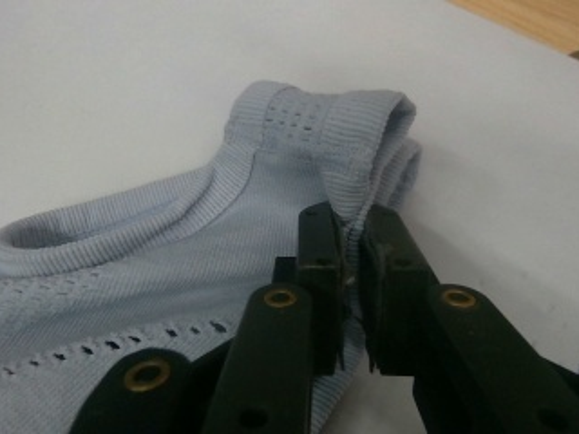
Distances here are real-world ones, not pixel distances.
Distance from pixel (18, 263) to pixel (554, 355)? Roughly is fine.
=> Approx. 6 in.
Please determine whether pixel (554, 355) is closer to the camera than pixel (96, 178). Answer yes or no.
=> Yes.
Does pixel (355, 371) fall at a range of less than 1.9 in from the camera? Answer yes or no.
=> No.
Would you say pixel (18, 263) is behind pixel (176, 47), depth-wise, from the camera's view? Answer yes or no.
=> No.
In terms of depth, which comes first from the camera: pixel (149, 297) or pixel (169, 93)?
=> Pixel (149, 297).
